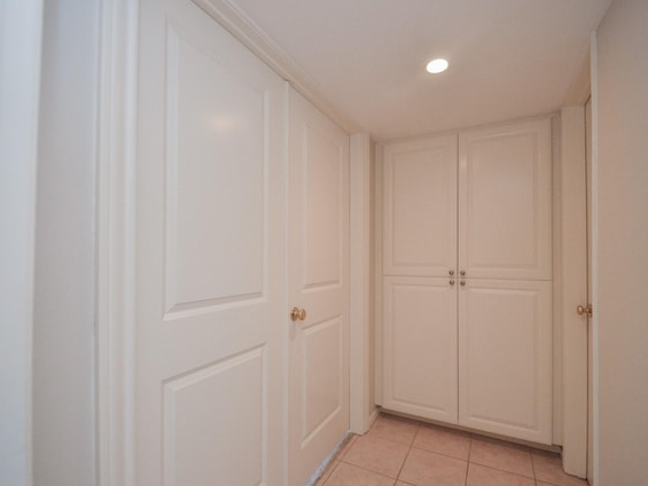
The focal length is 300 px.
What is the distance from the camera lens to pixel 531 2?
1.00 meters

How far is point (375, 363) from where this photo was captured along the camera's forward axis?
7.36ft

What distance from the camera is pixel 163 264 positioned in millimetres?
879

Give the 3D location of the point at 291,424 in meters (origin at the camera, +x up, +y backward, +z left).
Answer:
(-0.86, -1.42, 0.15)

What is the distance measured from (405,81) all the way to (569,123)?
101cm

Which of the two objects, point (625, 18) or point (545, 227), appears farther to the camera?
point (545, 227)

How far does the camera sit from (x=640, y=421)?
804 millimetres

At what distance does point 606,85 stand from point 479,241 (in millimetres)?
1079

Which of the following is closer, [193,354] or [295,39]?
[193,354]

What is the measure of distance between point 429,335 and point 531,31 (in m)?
1.75

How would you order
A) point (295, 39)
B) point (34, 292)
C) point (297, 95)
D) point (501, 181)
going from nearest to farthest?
point (34, 292) < point (295, 39) < point (297, 95) < point (501, 181)

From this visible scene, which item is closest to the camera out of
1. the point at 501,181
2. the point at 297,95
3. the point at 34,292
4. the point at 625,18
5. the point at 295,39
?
the point at 34,292

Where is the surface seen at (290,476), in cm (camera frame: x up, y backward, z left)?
(-110, -141, 15)

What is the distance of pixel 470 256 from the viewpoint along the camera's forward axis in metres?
1.97

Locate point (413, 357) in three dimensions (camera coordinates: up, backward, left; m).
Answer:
(-0.82, -2.13, -0.65)

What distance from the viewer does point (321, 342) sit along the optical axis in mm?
1718

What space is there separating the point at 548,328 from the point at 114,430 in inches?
83.9

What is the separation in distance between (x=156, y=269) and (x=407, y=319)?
1.76m

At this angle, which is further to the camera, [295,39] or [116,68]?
[295,39]

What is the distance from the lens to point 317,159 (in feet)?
5.54

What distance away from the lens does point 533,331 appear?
180 centimetres

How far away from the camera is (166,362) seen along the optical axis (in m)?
0.89

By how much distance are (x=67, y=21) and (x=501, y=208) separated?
6.98 ft
